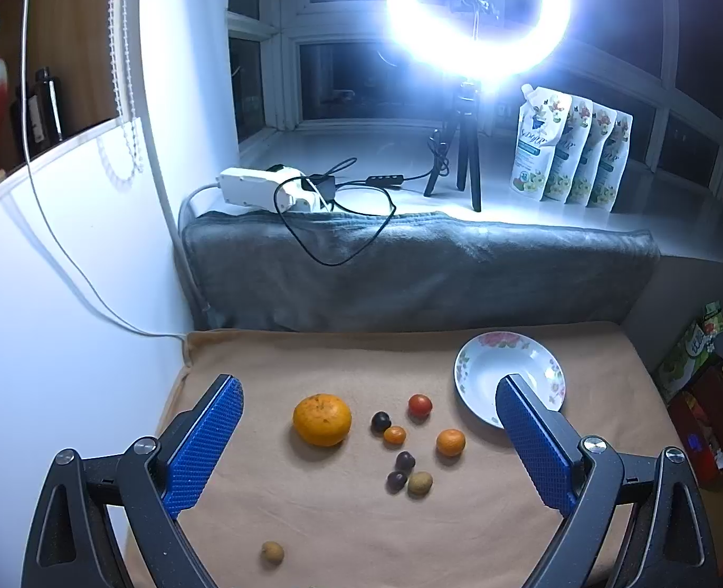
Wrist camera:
Operator: Please report the distance between the lens and the spot at x=559, y=85. In meters, please.
Robot: roughly 0.743 metres
Operator: Tell me how far it is between the large mandarin at x=322, y=419 and the power strip at x=265, y=189. In meters, please.
Robot: roughly 0.285 metres
Operator: What's the depth of the smaller orange fruit at x=395, y=435 in this frame? In meters, please.
Robot: roughly 0.365 metres
Operator: The large mandarin at x=322, y=419 or the grey blanket at x=418, y=268, which one's closer?
Robot: the large mandarin
Operator: Distance between the brown fruit at x=419, y=483 and the grey blanket at x=418, y=268 please
In meters, please.
Robot: roughly 0.264 metres
